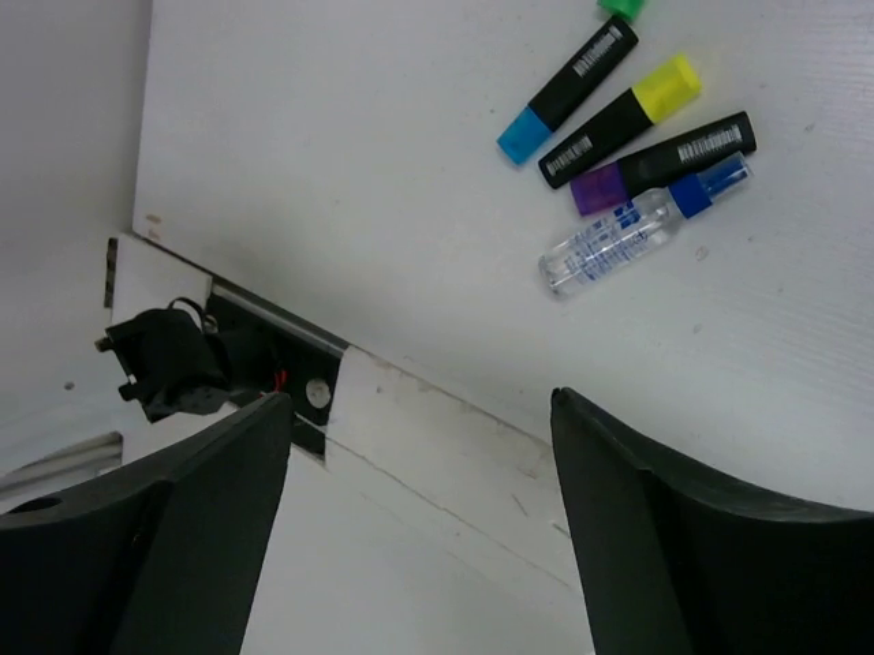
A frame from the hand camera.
Going by the picture, should the yellow-capped highlighter at (672, 85) be shifted right or left to make it more off-centre?
Answer:
right
Moving the blue-capped highlighter at (571, 85) away from the photo's centre by pulling: which side is the puller on, left or right?
Answer:
right
